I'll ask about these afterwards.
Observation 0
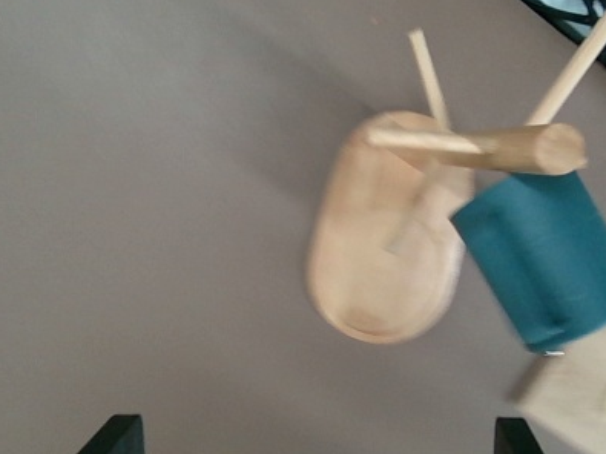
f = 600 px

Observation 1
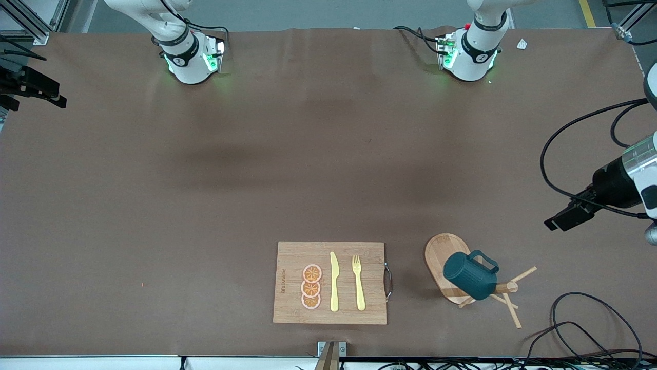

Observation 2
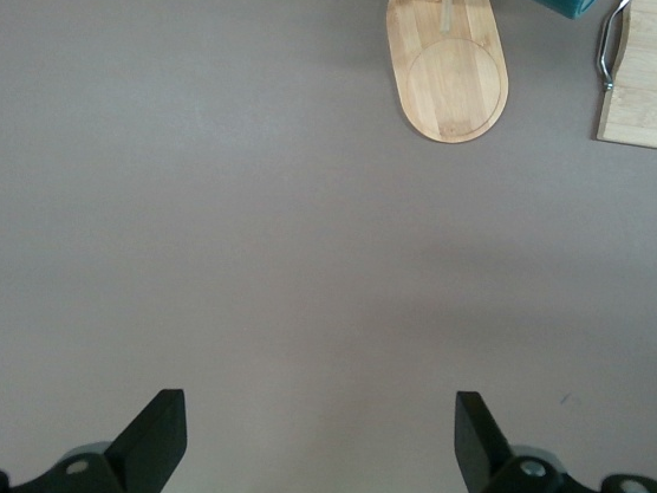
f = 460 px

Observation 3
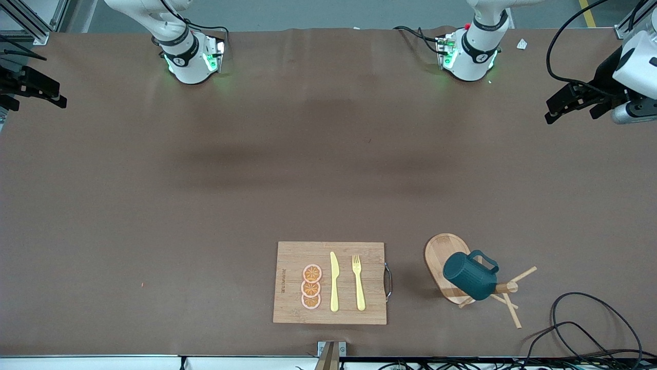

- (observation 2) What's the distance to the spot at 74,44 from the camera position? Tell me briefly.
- Depth: 58.6 cm.
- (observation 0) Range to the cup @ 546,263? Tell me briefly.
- Roughly 30.0 cm.
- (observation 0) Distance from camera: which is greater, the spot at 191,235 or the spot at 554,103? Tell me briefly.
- The spot at 191,235 is further.
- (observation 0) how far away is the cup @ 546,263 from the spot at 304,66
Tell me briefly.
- 31.5 cm
